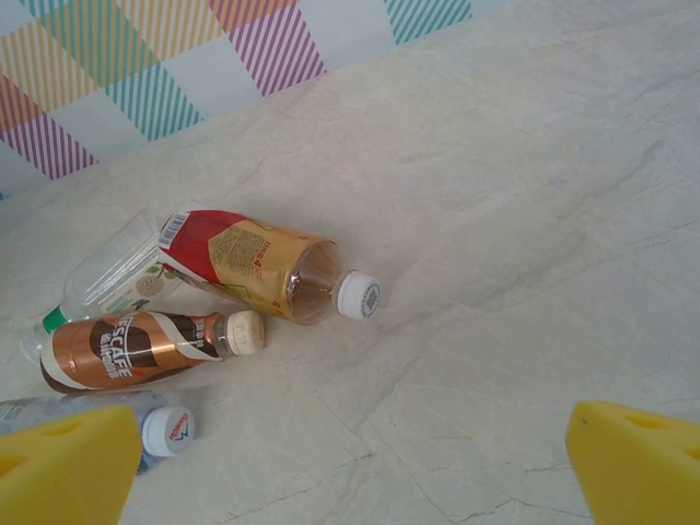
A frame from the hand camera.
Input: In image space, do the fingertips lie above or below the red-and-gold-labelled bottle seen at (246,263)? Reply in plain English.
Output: In the picture, the fingertips are below the red-and-gold-labelled bottle seen at (246,263).
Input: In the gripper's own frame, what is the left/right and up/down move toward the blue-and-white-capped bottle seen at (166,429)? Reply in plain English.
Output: 117 mm left and 144 mm down to line up with the blue-and-white-capped bottle seen at (166,429).
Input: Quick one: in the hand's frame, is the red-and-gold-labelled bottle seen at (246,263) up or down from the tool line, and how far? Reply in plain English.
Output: For the arm to point straight at the red-and-gold-labelled bottle seen at (246,263), its up/down shift in the end effector's frame is 57 mm down.
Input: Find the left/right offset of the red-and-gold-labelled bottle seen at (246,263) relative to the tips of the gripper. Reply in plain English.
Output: My estimate is 70 mm left.
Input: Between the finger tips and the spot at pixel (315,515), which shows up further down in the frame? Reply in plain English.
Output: In the frame, the spot at pixel (315,515) appears further down.
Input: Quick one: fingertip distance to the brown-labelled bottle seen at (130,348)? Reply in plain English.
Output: 265 mm from the fingertips.
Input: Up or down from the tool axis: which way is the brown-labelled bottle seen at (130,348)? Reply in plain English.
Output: In the gripper's frame, the vertical direction toward the brown-labelled bottle seen at (130,348) is down.
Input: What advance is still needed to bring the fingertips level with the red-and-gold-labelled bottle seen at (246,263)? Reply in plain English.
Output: 196 mm more.
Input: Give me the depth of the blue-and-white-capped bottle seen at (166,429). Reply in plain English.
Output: 275 mm.
